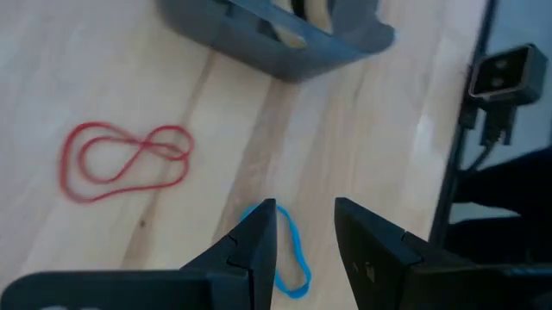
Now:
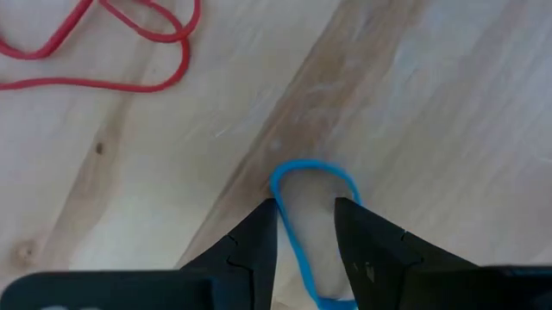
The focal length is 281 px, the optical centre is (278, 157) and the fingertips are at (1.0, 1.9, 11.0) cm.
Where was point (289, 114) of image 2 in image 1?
[241, 182]
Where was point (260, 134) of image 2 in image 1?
[229, 196]
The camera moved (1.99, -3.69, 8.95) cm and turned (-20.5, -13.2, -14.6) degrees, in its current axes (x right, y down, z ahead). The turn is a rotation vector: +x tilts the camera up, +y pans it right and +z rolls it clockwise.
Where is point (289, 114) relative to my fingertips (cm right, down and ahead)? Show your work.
Match in image 1: (241, 182)
Lens distortion: small
Without the rotation = (241, 182) rotated by (20.5, 13.2, 14.6) degrees = (314, 78)
Parallax in y = 78 − 114 = -36 px
Pixels from centre = 78 − 157 = -79 px
Depth = (focal length × move down − pixels from centre × move ahead) ÷ parallax = (281 × (-3.69) − (-79) × 8.95) ÷ (-36) = (-1036.89 − (-707.05)) ÷ (-36) = -329.84 ÷ (-36) = 9.2 cm
Right of the camera = (x − centre x) × depth ÷ focal length = (289 − 278) × 9.2 ÷ 281 = 0.4 cm
Down from the camera = (y − centre y) × depth ÷ focal length = (114 − 157) × 9.2 ÷ 281 = -1.4 cm
Offset = (right, down, depth) − fingertips = (0.4, -1.4, 9.2) − (1.0, 1.9, 11.0) = (-0.6, -3.3, -1.8) cm
Between the fingers? no
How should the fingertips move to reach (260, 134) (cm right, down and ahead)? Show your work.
Match in image 1: (229, 196)
Lens distortion: small
Without the rotation = (229, 196) rotated by (20.5, 13.2, 14.6) degrees = (299, 90)
Parallax in y = 90 − 134 = -44 px
Pixels from centre = 90 − 157 = -67 px
Depth = (focal length × move down − pixels from centre × move ahead) ÷ parallax = (281 × (-3.69) − (-67) × 8.95) ÷ (-44) = (-1036.89 − (-599.65)) ÷ (-44) = -437.24 ÷ (-44) = 9.9 cm
Right of the camera = (x − centre x) × depth ÷ focal length = (260 − 278) × 9.9 ÷ 281 = -0.6 cm
Down from the camera = (y − centre y) × depth ÷ focal length = (134 − 157) × 9.9 ÷ 281 = -0.8 cm
Offset = (right, down, depth) − fingertips = (-0.6, -0.8, 9.9) − (1.0, 1.9, 11.0) = (-1.6, -2.7, -1.1) cm
Between the fingers? no
